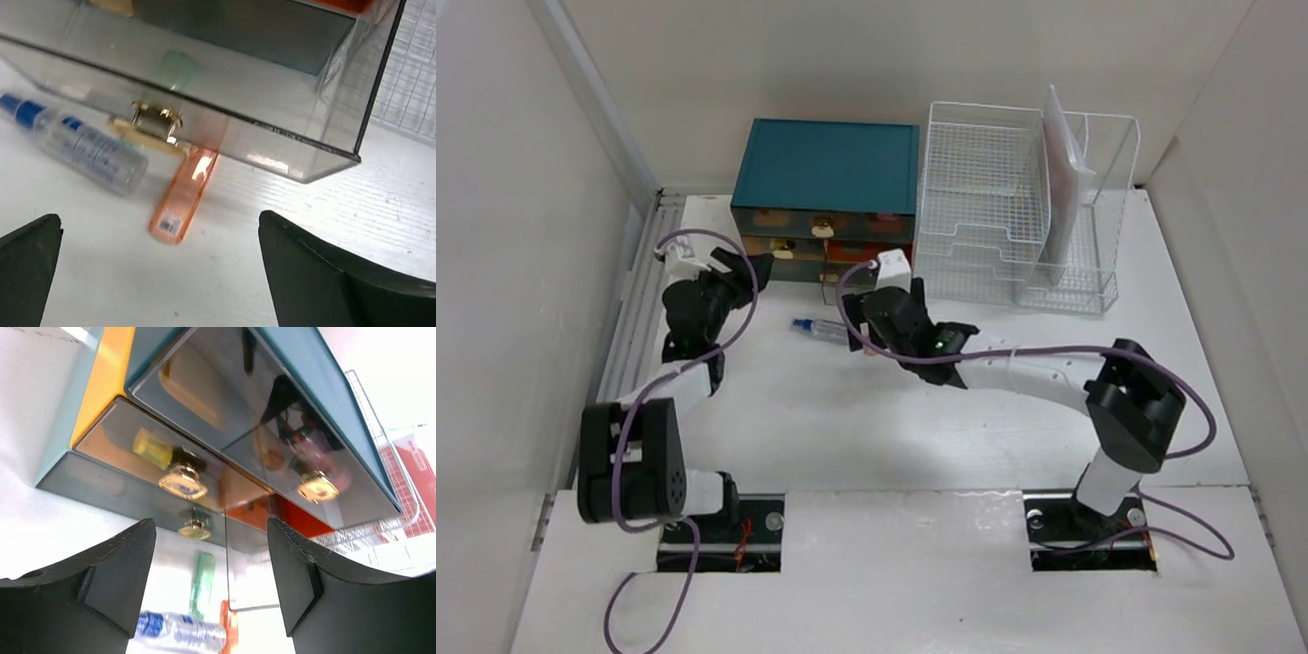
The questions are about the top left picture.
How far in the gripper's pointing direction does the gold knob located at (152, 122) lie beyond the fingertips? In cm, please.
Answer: 3.4
